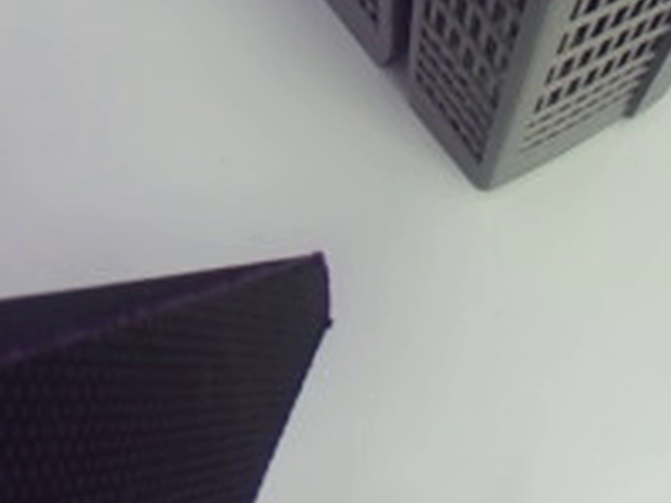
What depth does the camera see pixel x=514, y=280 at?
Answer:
~9.9 inches
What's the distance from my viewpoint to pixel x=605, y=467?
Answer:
~8.9 inches
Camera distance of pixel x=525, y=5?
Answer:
~6.6 inches
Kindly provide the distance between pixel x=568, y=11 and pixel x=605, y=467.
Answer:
~5.7 inches
